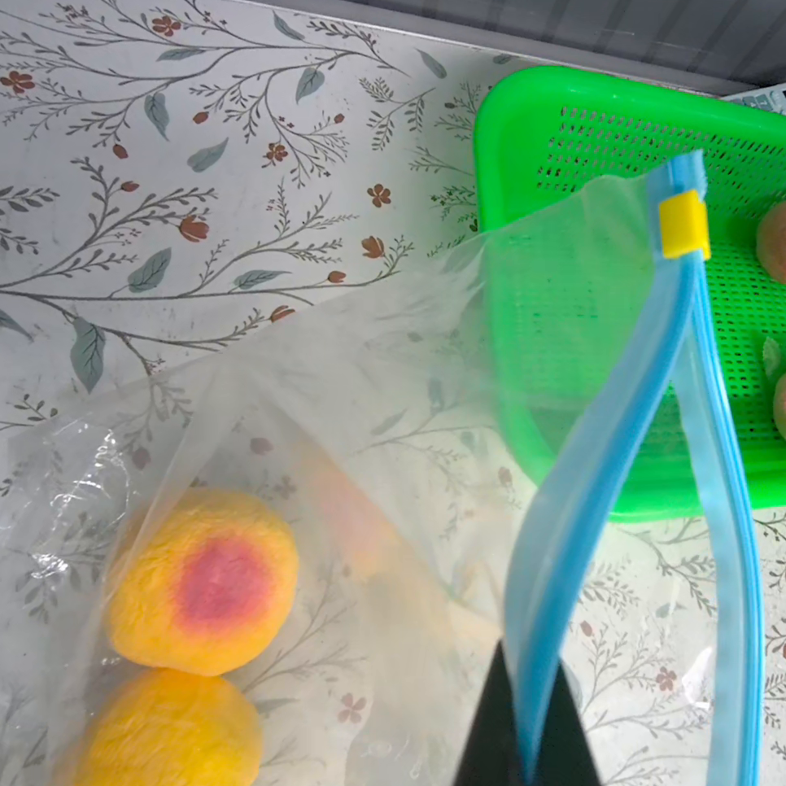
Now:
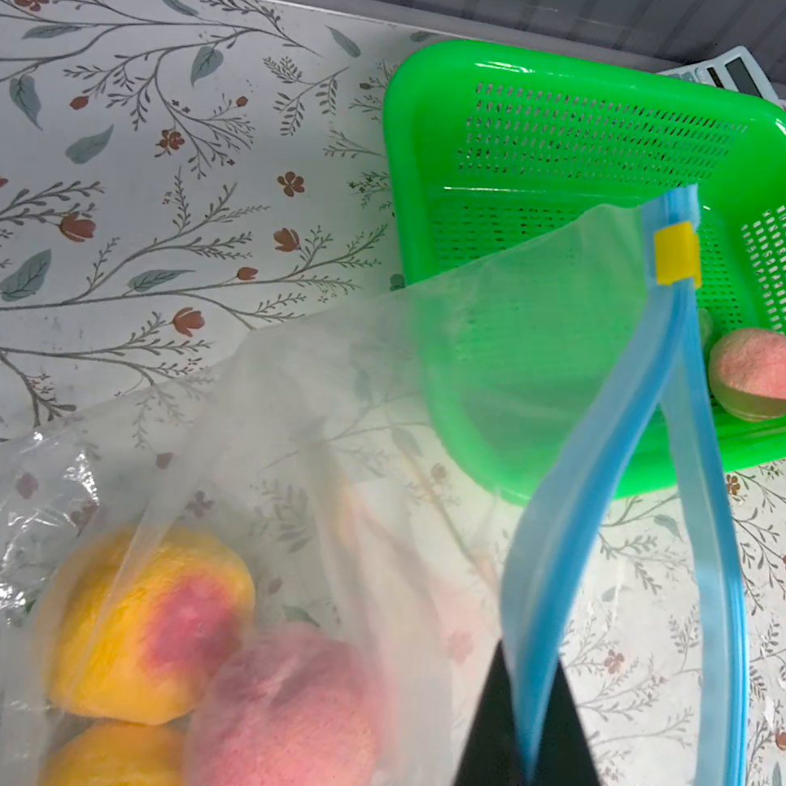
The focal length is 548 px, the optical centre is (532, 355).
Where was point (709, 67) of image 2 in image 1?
[784, 91]
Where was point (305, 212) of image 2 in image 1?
[390, 222]
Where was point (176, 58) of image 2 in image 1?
[284, 78]
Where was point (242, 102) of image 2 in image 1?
[340, 118]
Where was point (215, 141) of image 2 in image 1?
[314, 155]
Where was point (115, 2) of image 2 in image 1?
[235, 28]
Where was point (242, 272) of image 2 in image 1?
[332, 276]
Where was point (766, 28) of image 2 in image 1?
out of view
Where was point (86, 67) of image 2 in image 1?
[208, 86]
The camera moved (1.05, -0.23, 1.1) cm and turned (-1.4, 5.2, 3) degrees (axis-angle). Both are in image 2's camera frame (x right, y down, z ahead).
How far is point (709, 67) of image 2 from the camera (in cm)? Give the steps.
Match in image 1: (784, 91)
Lens distortion: small, but non-square pixels can throw off triangulation
Depth ≈ 55.9 cm
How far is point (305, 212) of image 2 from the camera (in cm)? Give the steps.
Match in image 1: (390, 222)
Lens distortion: small, but non-square pixels can throw off triangulation
Depth ≈ 35.7 cm
